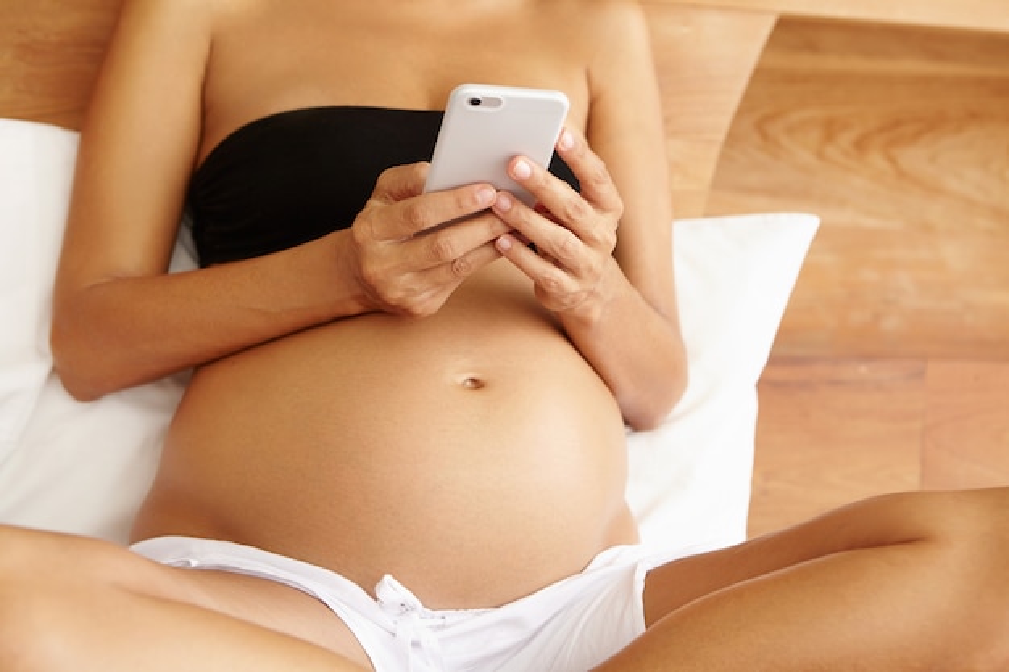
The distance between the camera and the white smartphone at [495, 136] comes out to 4.1 ft.
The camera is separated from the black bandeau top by 4.8 ft.
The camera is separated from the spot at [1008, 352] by 6.3 ft.
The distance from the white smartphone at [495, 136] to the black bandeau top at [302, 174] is 0.8 ft.
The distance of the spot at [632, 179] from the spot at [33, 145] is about 1.6 ft.
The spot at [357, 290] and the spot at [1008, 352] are 2.7 ft apart.
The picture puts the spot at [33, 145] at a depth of 5.1 ft.
